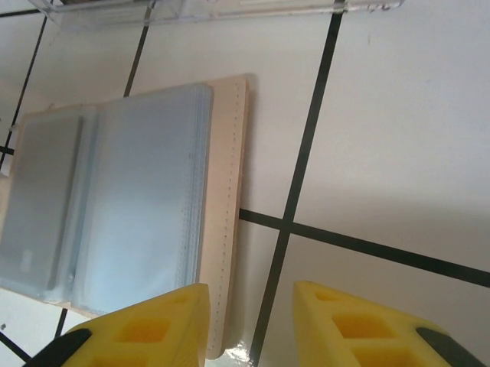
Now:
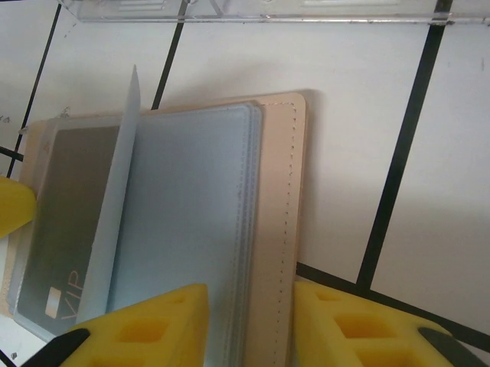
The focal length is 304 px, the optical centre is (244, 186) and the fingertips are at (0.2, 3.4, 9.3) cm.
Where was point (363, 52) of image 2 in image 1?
[285, 38]
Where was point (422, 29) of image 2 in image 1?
[326, 17]
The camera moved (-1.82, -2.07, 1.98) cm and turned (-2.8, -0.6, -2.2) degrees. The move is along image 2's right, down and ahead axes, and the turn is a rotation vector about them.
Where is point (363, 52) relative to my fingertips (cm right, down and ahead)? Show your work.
Same point in image 1: (285, 38)
Lens distortion: small
Without the rotation = (285, 38) rotated by (2.8, 0.6, 2.2) degrees = (295, 21)
Disparity in x = 295 - 363 = -68 px
Pixels from centre = 295 - 244 = 51 px
Depth = (focal length * move right - pixels from centre * move ahead) / disparity = (304 * (-1.82) - 51 * 1.98) / (-68) = (-553.28 - 100.98) / (-68) = -654.26 / (-68) = 9.6 cm
Right of the camera = (x - centre x) * depth / focal length = (363 - 244) * 9.6 / 304 = 3.8 cm
Down from the camera = (y - centre y) * depth / focal length = (52 - 186) * 9.6 / 304 = -4.2 cm
From the fingertips = (right, down, depth) - fingertips = (3.8, -4.2, 9.6) - (0.2, 3.4, 9.3) = (3.6, -7.6, 0.3) cm
Would the fingertips close on that exact spot? no
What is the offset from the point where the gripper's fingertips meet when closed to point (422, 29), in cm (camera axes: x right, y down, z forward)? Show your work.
Same point in image 1: (326, 17)
Lens distortion: small
Without the rotation = (326, 17) rotated by (2.8, 0.6, 2.2) degrees = (339, 0)
Disparity in x = 339 - 422 = -83 px
Pixels from centre = 339 - 244 = 95 px
Depth = (focal length * move right - pixels from centre * move ahead) / disparity = (304 * (-1.82) - 95 * 1.98) / (-83) = (-553.28 - 188.1) / (-83) = -741.38 / (-83) = 8.9 cm
Right of the camera = (x - centre x) * depth / focal length = (422 - 244) * 8.9 / 304 = 5.2 cm
Down from the camera = (y - centre y) * depth / focal length = (29 - 186) * 8.9 / 304 = -4.6 cm
From the fingertips = (right, down, depth) - fingertips = (5.2, -4.6, 8.9) - (0.2, 3.4, 9.3) = (5.0, -8.0, -0.4) cm
Would the fingertips close on that exact spot? no
